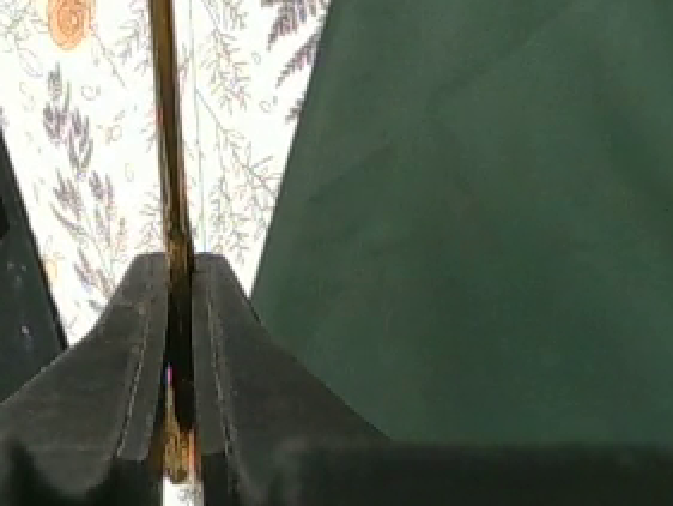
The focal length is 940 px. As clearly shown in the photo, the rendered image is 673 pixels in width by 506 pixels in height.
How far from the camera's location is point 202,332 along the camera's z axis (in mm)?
110

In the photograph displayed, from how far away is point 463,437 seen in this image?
267 mm

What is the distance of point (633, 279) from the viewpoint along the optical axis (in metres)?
0.239

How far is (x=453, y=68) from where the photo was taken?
10.36 inches

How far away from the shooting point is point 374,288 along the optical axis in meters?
0.281

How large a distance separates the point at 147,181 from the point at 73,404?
258 millimetres

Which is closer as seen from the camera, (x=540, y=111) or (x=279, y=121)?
(x=540, y=111)

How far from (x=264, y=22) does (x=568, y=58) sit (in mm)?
103

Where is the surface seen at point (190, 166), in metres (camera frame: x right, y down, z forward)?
(-0.051, -0.030, 0.324)

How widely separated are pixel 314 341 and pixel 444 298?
0.046m

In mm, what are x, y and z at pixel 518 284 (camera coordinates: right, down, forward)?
(46, 7, 255)

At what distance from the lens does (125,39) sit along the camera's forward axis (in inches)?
13.42

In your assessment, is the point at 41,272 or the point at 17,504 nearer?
the point at 17,504

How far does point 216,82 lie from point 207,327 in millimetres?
218

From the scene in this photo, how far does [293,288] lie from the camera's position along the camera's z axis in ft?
0.977

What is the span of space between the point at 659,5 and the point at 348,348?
126 millimetres

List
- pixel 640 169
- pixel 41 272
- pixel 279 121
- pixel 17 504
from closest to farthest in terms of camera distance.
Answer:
pixel 17 504 < pixel 640 169 < pixel 279 121 < pixel 41 272

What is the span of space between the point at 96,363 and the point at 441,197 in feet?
0.594

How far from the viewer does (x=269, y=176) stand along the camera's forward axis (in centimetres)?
30.4

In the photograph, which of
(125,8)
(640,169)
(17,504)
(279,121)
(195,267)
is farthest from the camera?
(125,8)

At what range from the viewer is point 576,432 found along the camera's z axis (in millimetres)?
249

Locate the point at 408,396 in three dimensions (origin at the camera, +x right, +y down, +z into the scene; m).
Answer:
(0.019, 0.040, 0.276)

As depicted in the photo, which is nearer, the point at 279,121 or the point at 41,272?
the point at 279,121
